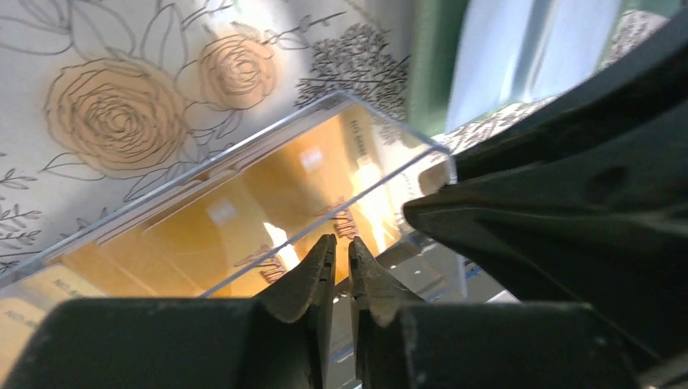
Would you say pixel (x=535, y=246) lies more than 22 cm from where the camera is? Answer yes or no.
No
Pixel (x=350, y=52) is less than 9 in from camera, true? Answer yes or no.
Yes
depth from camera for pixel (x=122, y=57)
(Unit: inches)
It's roughly 4.1 in from the lens.
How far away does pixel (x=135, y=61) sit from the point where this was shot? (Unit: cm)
About 10.7 cm from the camera.
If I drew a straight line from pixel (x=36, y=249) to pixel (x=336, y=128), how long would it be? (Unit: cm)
11.6 cm or so.
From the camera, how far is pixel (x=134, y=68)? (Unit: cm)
It's 10.8 cm away.
